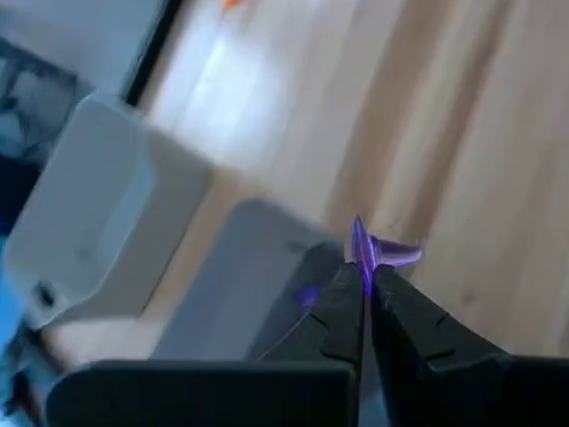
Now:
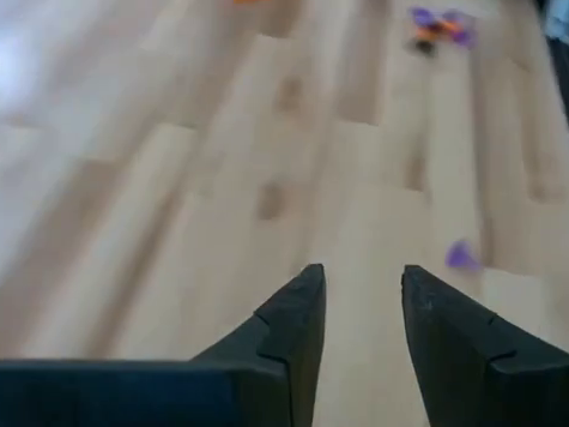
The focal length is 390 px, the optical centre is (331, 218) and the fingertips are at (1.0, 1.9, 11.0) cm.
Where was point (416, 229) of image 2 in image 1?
out of view
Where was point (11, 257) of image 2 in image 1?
[372, 82]
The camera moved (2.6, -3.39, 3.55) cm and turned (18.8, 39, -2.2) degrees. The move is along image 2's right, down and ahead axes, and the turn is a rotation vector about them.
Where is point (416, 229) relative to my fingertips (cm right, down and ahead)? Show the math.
Same point in image 1: out of view, so can't triangulate
Depth ≈ 28.7 cm
Right of the camera = (x - centre x) × depth / focal length = (416 - 331) × 28.7 / 390 = 6.3 cm
Down from the camera = (y - centre y) × depth / focal length = (229 - 218) × 28.7 / 390 = 0.8 cm
Offset = (right, down, depth) - fingertips = (6.3, 0.8, 28.7) - (1.0, 1.9, 11.0) = (5.3, -1.1, 17.7) cm
Would the fingertips close on that exact spot? no
